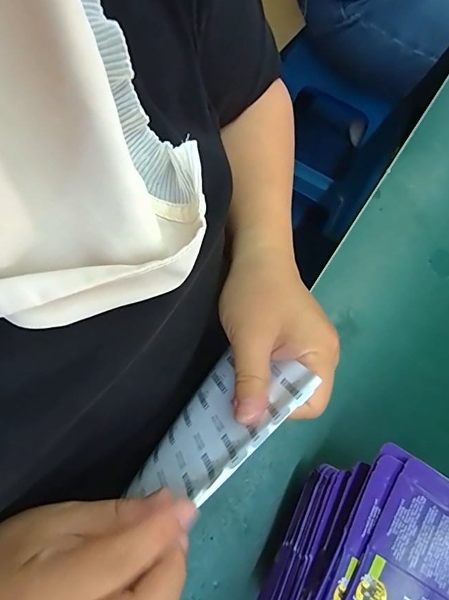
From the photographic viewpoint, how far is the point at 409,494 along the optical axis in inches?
8.72

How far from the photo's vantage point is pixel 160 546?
17.8 cm

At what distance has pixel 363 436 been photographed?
32.4 centimetres

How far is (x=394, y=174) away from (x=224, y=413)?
0.972 feet

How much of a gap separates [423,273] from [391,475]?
209mm

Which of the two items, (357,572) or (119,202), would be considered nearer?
(119,202)

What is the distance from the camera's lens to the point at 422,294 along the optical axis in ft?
1.190

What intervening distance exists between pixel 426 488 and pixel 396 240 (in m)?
0.227

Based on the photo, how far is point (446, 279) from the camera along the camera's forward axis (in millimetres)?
364

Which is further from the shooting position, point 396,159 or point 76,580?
point 396,159

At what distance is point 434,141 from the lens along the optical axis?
0.411 metres

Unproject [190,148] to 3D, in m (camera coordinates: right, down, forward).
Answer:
(-0.015, -0.066, 0.177)

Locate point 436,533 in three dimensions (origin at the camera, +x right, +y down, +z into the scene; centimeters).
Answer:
(12.0, 13.2, 21.9)

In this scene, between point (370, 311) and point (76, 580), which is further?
point (370, 311)

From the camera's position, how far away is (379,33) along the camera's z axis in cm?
63.5

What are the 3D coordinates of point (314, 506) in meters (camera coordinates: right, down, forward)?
(0.058, 0.132, 0.249)

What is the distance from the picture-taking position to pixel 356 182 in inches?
37.54

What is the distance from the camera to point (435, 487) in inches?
8.89

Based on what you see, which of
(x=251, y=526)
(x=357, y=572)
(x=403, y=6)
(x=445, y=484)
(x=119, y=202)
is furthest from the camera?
(x=403, y=6)

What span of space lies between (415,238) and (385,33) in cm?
44.9

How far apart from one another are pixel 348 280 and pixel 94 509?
0.274 m

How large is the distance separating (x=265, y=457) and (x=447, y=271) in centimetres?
23.7

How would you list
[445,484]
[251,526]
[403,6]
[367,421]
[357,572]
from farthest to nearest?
1. [403,6]
2. [367,421]
3. [251,526]
4. [445,484]
5. [357,572]
